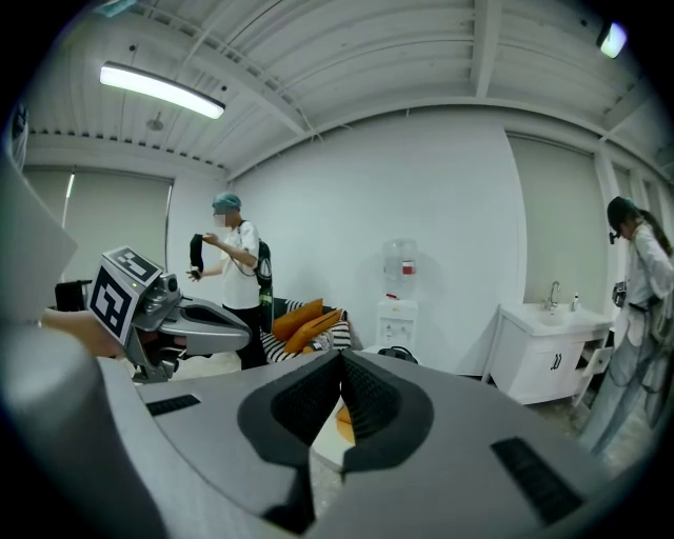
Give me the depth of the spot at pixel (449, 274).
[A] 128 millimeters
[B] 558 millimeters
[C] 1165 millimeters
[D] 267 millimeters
C
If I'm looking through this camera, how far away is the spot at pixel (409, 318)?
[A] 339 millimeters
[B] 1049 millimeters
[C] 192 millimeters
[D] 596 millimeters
B
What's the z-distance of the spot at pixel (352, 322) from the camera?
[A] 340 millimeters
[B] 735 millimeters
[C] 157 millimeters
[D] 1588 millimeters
D
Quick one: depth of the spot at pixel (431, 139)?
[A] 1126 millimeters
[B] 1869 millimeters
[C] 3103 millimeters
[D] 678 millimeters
A
